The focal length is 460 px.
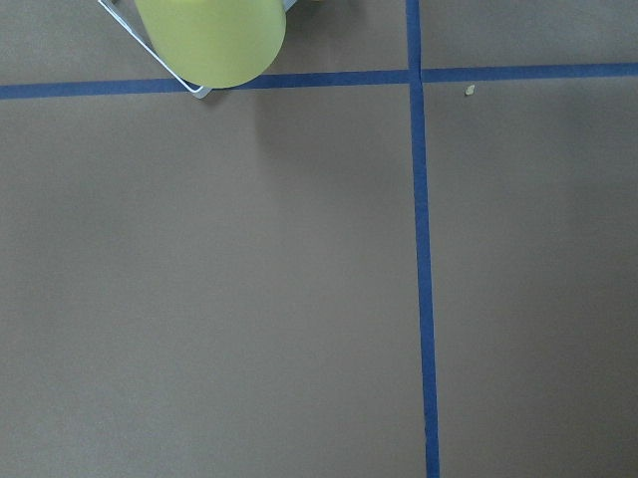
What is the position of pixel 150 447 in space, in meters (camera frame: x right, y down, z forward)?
(-0.122, 0.149, 0.334)

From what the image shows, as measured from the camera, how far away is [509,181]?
33.8 centimetres

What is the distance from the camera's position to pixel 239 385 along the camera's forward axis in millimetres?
335

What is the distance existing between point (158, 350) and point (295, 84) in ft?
0.707

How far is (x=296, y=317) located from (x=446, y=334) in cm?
11.0

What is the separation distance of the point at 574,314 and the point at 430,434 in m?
0.138

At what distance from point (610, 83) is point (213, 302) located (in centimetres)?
33.1

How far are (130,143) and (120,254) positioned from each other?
0.079m

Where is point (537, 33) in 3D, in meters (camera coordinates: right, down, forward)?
(0.160, -0.153, 0.338)

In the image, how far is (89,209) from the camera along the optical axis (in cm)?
33.1

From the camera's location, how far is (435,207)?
0.337m

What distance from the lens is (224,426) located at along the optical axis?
0.335 metres

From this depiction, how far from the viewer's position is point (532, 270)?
33.9cm

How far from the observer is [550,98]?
338 mm

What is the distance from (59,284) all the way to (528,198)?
344 millimetres

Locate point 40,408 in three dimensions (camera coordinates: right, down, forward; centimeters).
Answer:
(-20.0, 12.0, 33.2)

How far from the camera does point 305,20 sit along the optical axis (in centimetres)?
33.4

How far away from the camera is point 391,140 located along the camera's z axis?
1.102 ft
